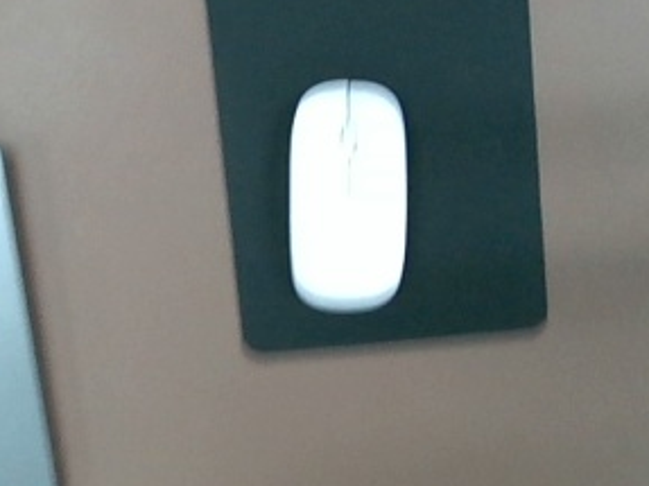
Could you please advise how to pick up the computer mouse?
Grip it gently by its sides
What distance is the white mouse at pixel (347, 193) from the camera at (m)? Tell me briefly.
Maybe 0.440 m.
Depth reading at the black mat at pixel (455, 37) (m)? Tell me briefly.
About 0.451 m.
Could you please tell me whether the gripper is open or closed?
The gripper isn't visible in this photo, so I can't tell.
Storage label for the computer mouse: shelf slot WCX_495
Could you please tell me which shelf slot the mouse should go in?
Shelf slot WCX_495
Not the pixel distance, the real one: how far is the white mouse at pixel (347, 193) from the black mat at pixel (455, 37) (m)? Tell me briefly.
About 0.099 m.
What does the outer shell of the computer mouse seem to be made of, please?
Smooth plastic, it seems
